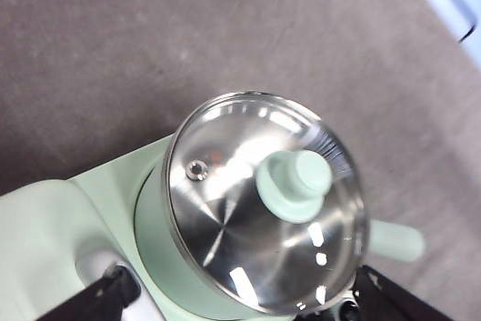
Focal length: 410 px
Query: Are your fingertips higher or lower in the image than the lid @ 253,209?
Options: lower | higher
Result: lower
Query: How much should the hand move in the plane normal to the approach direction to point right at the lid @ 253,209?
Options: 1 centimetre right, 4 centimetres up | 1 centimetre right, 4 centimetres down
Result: 1 centimetre right, 4 centimetres down
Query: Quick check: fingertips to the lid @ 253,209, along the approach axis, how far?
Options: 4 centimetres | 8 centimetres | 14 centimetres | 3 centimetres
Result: 14 centimetres
